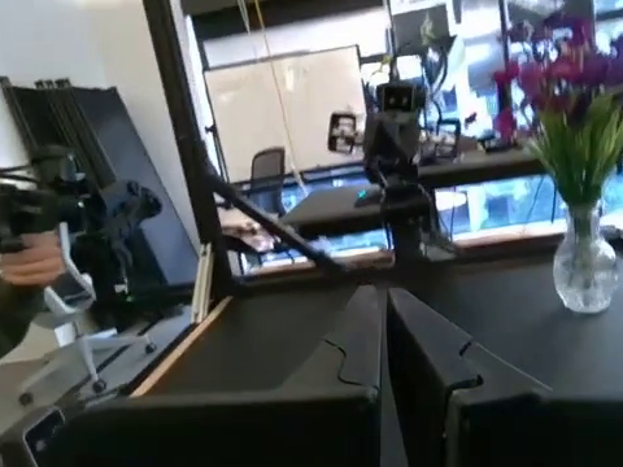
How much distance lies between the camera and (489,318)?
0.540m

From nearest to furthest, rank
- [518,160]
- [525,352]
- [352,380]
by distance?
[352,380]
[525,352]
[518,160]

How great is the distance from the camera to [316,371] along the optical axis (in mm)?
64

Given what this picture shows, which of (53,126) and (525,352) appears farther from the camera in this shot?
(53,126)

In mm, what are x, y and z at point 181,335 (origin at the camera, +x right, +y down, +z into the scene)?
(-205, 162, 693)

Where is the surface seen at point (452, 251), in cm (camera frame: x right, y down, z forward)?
(25.9, 3.2, 75.4)

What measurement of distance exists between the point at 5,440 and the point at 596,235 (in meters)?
0.649

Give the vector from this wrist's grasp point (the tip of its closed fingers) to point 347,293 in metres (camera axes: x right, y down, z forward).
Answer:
(0.042, 0.085, 0.620)

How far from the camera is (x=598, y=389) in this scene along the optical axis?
1.206 ft

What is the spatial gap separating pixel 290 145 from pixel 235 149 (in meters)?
0.437

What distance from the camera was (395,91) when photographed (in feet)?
1.913

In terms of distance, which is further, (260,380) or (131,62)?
(131,62)

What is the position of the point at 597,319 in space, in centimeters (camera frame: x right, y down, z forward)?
(35.1, 10.6, 48.3)

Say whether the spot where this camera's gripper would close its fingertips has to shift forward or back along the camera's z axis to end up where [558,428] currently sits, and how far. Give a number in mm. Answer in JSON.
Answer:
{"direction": "back", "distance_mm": 73}

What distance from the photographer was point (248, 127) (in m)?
3.413

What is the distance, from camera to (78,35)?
3.235 meters

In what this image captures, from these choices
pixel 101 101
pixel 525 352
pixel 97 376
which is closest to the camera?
pixel 525 352

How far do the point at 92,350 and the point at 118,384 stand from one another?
8.735ft

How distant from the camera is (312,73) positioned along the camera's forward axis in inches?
129.72

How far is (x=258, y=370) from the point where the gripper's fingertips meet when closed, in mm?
460

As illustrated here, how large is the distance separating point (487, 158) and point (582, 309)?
69.0 centimetres

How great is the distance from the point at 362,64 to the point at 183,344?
10.149 ft

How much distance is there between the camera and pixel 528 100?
46.2 centimetres

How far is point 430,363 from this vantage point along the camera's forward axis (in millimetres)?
67

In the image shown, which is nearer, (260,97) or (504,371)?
(504,371)

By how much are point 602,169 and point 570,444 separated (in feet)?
1.777

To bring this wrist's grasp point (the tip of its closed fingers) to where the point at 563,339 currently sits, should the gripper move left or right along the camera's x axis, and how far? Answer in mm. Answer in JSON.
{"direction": "right", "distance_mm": 270}
